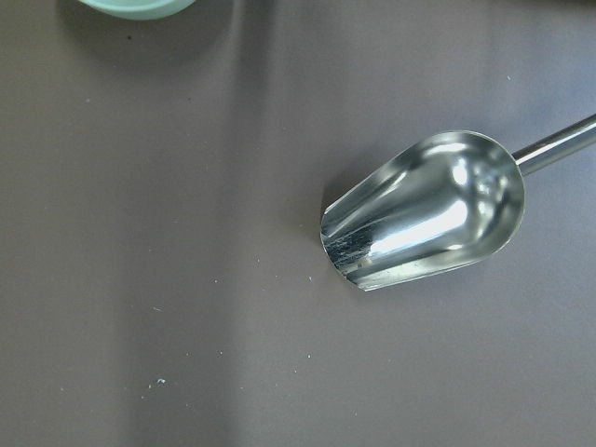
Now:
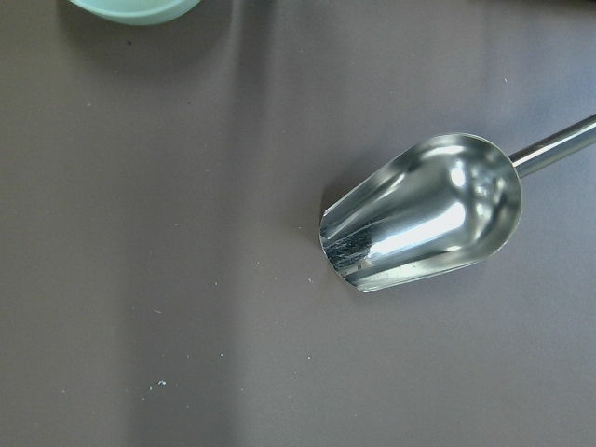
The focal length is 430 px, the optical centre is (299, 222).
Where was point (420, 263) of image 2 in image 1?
[421, 261]
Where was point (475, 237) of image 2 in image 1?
[477, 236]
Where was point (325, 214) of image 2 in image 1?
[326, 212]
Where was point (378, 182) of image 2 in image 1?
[379, 181]
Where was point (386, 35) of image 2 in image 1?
[389, 32]
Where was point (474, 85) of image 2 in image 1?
[477, 82]
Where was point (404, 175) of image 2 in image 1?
[406, 173]
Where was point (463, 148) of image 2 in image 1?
[465, 146]
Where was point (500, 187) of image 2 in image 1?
[503, 185]
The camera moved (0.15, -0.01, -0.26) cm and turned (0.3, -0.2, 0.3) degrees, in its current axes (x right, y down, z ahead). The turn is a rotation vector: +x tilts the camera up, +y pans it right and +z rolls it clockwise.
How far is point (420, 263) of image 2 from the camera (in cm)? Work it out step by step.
In image 1: (421, 261)
Lens distortion: small
Without the rotation = (421, 261) rotated by (-0.3, 0.2, -0.3) degrees = (423, 263)
Parallax in x = 423 - 420 = 3 px, too small to triangulate
Depth ~ 33.0 cm
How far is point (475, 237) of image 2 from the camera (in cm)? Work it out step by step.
In image 1: (477, 236)
Lens distortion: small
Without the rotation = (477, 236) rotated by (-0.3, 0.2, -0.3) degrees = (479, 237)
Parallax in x = 479 - 475 = 4 px, too small to triangulate
Depth ~ 32.1 cm
